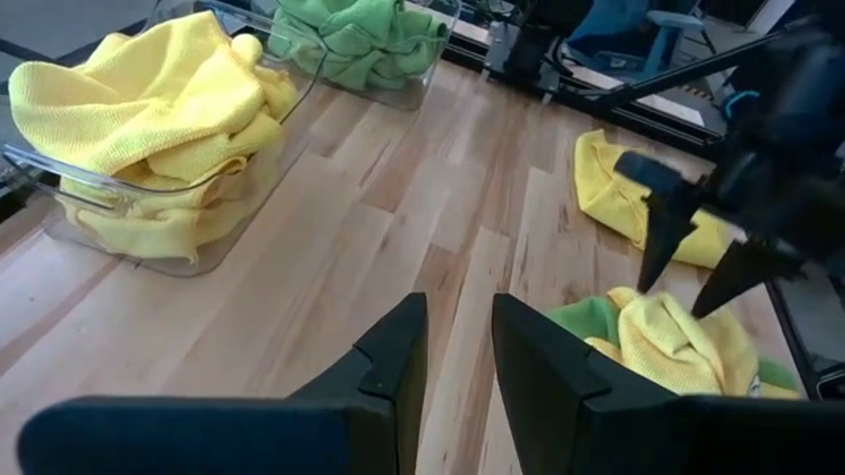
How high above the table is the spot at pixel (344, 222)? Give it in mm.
Roughly 0 millimeters.

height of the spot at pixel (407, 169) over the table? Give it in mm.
Roughly 0 millimeters.

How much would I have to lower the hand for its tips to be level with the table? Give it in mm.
Roughly 226 millimeters.

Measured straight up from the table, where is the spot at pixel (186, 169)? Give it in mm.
Roughly 97 millimeters.

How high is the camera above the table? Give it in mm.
Roughly 316 millimeters.

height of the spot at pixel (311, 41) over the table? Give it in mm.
Roughly 50 millimeters.

